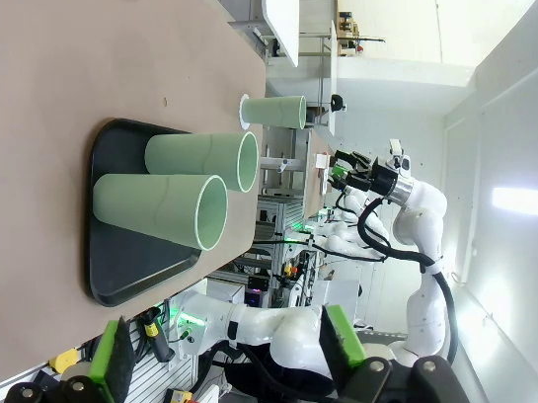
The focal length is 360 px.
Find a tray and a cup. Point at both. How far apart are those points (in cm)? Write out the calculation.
Tray: pixel (126, 262), depth ~ 52.2 cm
Cup: pixel (177, 207), depth ~ 37.4 cm
Gap across the image ~ 13.5 cm
Depth gap = 52.2 - 37.4 = 14.8 cm
Distance = sqrt(gap across the image**2 + depth gap**2) = sqrt(13.5**2 + 14.8**2) = 20.0 cm
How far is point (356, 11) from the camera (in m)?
3.880
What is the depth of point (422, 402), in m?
0.078
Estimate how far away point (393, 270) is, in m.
4.493
